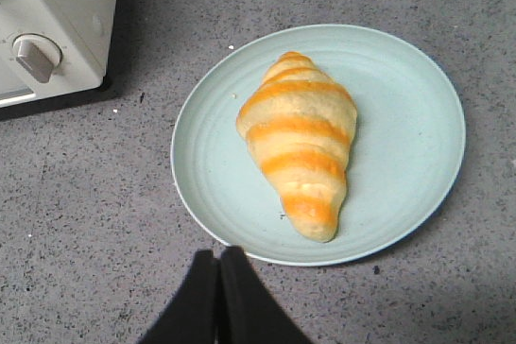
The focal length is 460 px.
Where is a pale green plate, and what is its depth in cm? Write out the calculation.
Position in the image: (408, 146)
Edges: (172, 145), (464, 145)
Apparent size = 464 − 172 = 292 px
Actual size ≈ 19.6 cm
Distance from the camera = focal length × actual size ÷ apparent size = 460 × 19.6 ÷ 292 = 30.9 cm
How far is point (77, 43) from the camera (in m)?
0.362
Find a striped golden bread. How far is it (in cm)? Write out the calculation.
Position in the image: (295, 124)
Edges: (262, 172), (355, 118)
Apparent size = √((355 − 262)² + (172 − 118)²) = 108 px
Actual size ≈ 7.3 cm
Distance from the camera = focal length × actual size ÷ apparent size = 460 × 7.3 ÷ 108 = 31.1 cm
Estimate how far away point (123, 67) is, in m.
0.451
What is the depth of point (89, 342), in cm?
31.1
